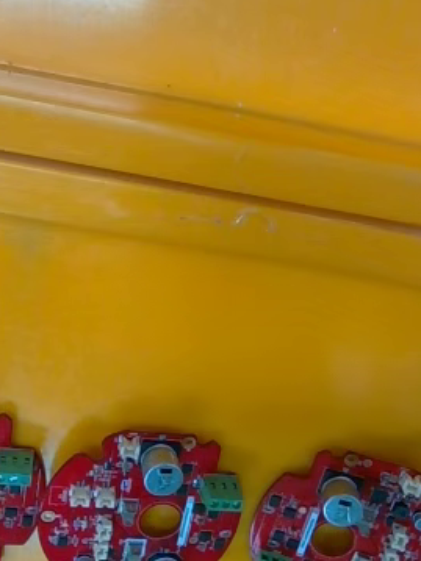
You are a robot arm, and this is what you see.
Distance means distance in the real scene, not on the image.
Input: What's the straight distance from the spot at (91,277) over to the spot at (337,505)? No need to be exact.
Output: approximately 14 cm
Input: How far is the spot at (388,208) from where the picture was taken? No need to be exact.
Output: approximately 18 cm
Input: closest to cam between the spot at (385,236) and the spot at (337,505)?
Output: the spot at (385,236)
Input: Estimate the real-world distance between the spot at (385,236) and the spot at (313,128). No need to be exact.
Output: approximately 7 cm
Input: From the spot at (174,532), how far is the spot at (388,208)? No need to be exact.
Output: approximately 18 cm
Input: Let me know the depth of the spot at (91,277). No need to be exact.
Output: approximately 24 cm
